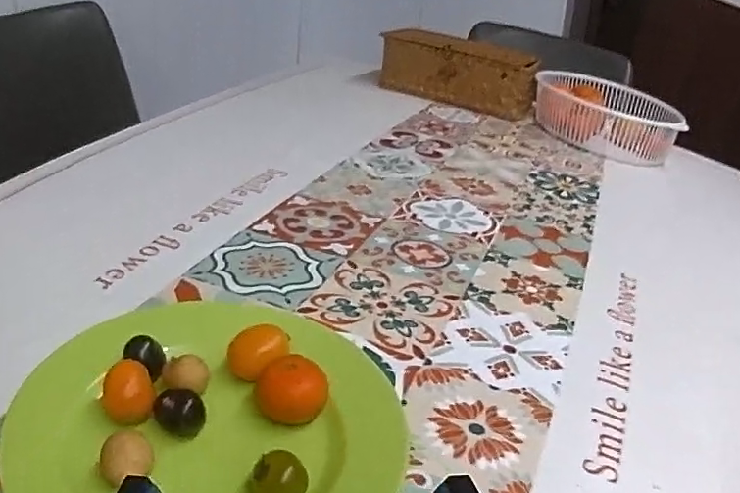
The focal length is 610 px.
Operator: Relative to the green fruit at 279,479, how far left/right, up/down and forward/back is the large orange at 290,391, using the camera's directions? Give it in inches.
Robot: 0.2 to the right / 1.5 up / 1.8 forward
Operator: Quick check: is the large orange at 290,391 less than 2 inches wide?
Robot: Yes
